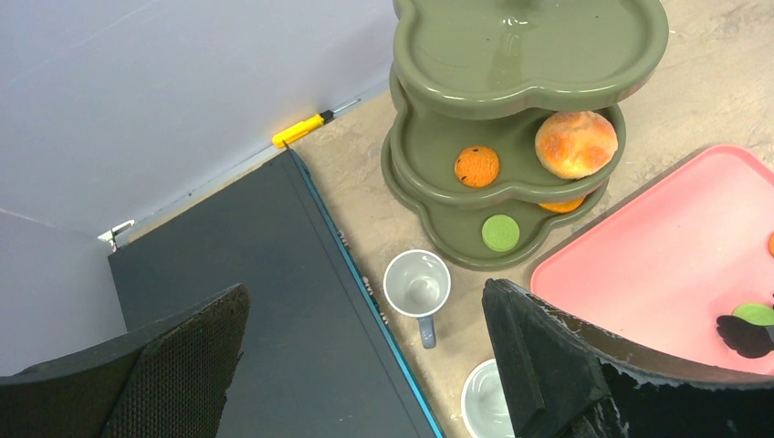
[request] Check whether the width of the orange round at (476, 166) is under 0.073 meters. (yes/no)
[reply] Yes
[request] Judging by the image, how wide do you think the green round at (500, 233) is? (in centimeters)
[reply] 4.5
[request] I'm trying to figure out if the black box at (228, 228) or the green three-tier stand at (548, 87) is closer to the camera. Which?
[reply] green three-tier stand
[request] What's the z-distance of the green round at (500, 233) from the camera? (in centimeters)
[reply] 47.4
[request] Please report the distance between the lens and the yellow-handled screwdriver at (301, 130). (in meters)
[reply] 0.586
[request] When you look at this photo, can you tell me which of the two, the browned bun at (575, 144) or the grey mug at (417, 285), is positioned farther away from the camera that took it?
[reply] grey mug
